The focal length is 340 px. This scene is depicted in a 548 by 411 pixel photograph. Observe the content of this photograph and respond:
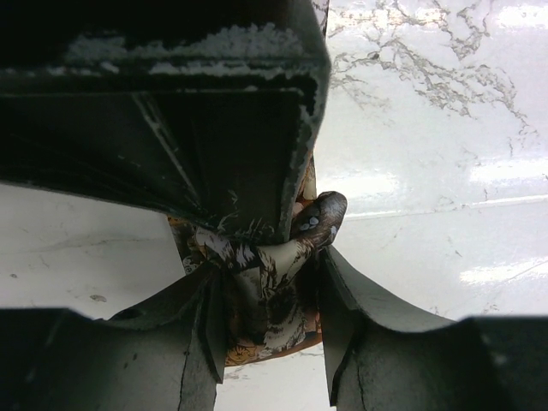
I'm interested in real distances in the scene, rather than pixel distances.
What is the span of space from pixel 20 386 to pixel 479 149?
0.191 metres

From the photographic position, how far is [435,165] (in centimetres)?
16.7

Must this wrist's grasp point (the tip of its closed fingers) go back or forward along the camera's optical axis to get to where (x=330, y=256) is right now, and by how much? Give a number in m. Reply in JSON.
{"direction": "back", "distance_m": 0.027}

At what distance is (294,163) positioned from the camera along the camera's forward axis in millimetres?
63

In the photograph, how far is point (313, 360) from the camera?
0.644 feet

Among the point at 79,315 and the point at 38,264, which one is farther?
the point at 38,264

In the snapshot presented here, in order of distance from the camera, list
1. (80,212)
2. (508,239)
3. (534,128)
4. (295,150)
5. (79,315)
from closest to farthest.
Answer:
(79,315)
(295,150)
(80,212)
(534,128)
(508,239)

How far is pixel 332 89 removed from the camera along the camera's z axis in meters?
0.147

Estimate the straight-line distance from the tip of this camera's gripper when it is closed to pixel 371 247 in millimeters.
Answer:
57

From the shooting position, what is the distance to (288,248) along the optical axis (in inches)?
4.25

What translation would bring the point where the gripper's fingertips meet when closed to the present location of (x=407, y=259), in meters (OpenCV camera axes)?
(0.071, 0.010, 0.034)

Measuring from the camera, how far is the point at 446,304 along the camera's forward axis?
19.8cm

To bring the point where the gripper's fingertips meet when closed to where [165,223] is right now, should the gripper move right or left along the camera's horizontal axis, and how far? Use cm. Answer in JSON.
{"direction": "left", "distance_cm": 5.1}

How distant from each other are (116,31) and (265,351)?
0.362ft

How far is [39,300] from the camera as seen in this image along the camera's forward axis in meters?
0.159

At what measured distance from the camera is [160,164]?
0.062 meters

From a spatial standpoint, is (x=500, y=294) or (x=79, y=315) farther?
(x=500, y=294)

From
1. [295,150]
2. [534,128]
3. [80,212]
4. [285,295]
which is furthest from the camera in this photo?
[534,128]

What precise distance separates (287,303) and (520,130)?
0.147 m

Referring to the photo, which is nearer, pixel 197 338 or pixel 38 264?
pixel 197 338

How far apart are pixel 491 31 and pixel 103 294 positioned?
0.218m

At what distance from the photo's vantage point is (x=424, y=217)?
0.576 feet

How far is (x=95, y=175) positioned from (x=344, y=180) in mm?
119

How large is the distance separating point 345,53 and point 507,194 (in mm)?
117

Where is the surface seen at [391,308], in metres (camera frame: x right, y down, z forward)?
(0.026, 0.023, 0.077)

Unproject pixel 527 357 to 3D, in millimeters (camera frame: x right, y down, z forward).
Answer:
(23, 14, 31)

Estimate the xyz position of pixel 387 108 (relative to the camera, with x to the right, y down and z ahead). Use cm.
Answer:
(5.0, -4.5, 15.3)
